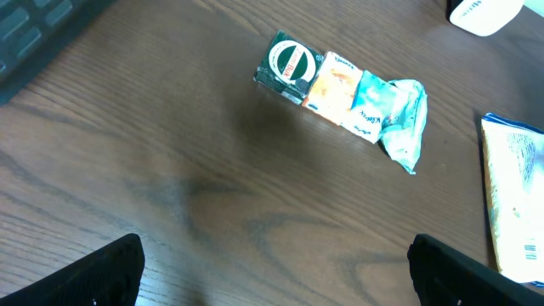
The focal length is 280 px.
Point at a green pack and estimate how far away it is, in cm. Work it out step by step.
Position in the image: (286, 72)
Opposite edges: (266, 53), (313, 80)
Size in pixels = √((313 - 266)² + (80 - 53)²) = 54 px
True size ≈ 6.0 cm
Depth = focal length · true size / size in pixels = 280 · 6.0 / 54 = 31.1 cm
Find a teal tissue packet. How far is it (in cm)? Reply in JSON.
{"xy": [388, 117], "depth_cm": 32.1}
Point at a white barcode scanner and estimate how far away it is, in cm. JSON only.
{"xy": [480, 16], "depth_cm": 42.1}
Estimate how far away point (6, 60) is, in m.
0.208
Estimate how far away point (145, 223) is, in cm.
25.0
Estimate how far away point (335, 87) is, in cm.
31.2
